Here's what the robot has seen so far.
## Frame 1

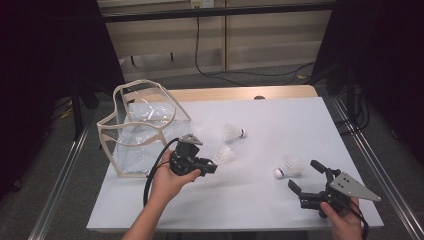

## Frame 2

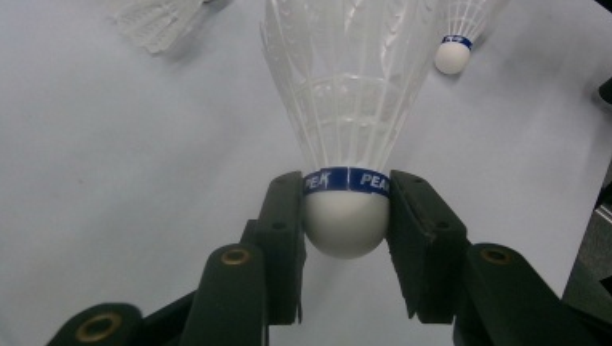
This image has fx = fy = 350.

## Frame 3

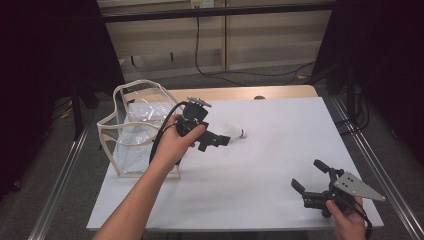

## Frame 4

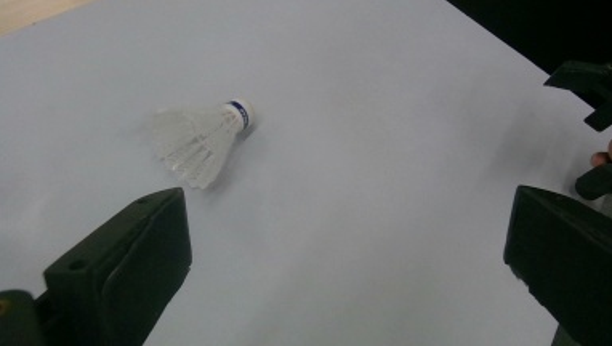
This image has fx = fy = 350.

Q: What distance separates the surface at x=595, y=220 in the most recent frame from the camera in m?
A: approx. 0.069 m
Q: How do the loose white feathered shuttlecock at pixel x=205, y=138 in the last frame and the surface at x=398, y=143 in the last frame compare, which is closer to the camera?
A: the loose white feathered shuttlecock at pixel x=205, y=138 in the last frame
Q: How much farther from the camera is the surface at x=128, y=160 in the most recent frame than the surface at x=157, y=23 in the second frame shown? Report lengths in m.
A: 0.037 m
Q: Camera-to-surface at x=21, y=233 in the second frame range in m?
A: approx. 0.164 m
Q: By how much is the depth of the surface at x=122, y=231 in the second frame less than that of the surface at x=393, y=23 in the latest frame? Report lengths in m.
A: 0.235 m
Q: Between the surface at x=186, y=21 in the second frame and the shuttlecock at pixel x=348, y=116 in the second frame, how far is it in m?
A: approx. 0.185 m
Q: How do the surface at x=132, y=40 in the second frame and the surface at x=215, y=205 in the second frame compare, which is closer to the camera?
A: the surface at x=215, y=205 in the second frame
